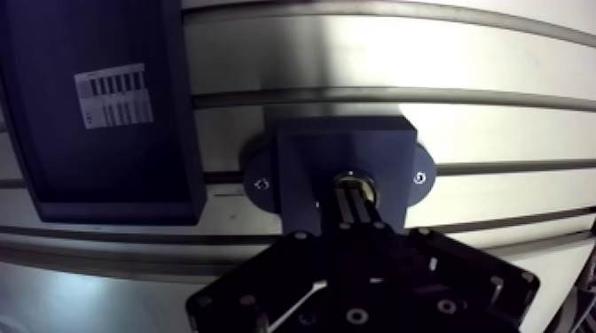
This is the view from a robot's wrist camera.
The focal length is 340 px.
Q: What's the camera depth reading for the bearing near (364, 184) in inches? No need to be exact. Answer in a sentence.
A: As far as I can tell, the bearing near (364, 184) is 7 inches from the camera.
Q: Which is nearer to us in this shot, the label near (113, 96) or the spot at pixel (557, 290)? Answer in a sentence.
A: Of the spot at pixel (557, 290) and the label near (113, 96), the one nearer the lens is the label near (113, 96).
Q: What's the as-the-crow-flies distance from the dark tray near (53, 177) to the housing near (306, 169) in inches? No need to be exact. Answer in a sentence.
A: distance from the dark tray near (53, 177) to the housing near (306, 169) is roughly 7 inches
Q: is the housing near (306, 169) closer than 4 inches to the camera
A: no
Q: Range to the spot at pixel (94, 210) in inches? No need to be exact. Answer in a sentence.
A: The spot at pixel (94, 210) sits 8 inches from the camera.
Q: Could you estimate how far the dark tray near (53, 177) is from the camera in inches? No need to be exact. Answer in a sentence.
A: The dark tray near (53, 177) has a depth from the camera of 8 inches.
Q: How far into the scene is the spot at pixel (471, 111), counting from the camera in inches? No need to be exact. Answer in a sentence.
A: The spot at pixel (471, 111) is at a depth of 7 inches.
